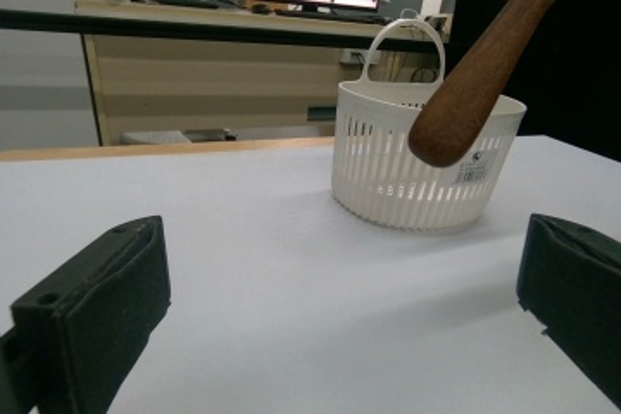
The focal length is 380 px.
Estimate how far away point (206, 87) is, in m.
1.39
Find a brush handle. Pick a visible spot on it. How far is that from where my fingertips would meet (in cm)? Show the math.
Where the fingertips would meet: pixel (334, 232), depth ≈ 11.4 cm
Brush handle: pixel (476, 81), depth ≈ 18.1 cm
Forward = object depth - fingertip depth = 18.1 - 11.4 = 6.7 cm
Right of the fingertips ≈ 7.5 cm
Down from the fingertips ≈ -6.8 cm
Distance = √(forward² + right² + down²) = √(6.7² + 7.5² + (-6.8)²) = 12.1 cm
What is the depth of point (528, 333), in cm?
21.6
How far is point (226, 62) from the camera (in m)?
1.38
